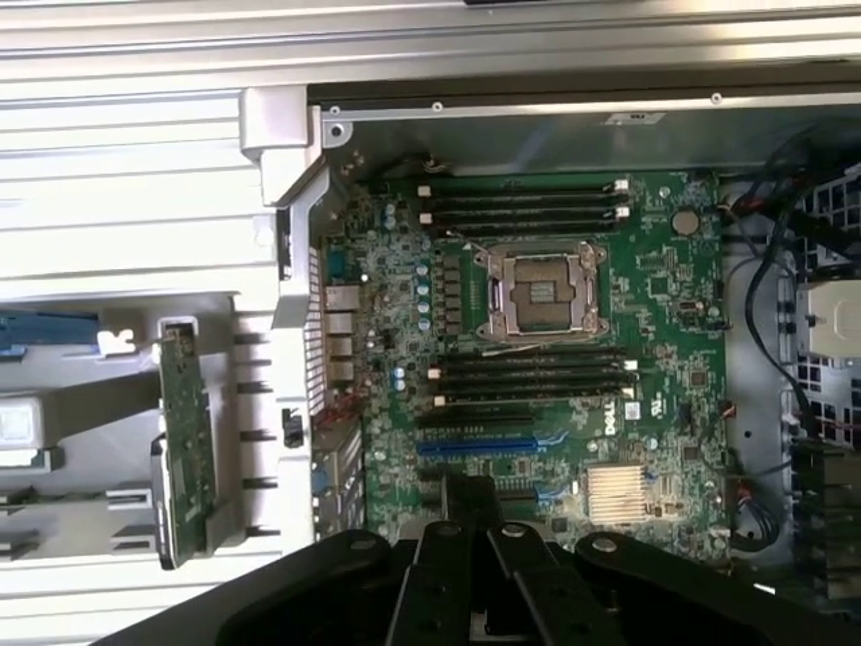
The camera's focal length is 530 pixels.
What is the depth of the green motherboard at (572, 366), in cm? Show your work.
Actual span ≈ 29.0 cm
Endpoints: (349, 371), (723, 364)
Span in the image = √((723 − 349)² + (371 − 364)²) = 374 px
Depth = focal length × actual span ÷ span in the image = 530 × 29.0 ÷ 374 = 41.1 cm
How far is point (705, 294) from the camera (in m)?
0.41
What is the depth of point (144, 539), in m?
0.41
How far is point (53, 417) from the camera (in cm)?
29.5
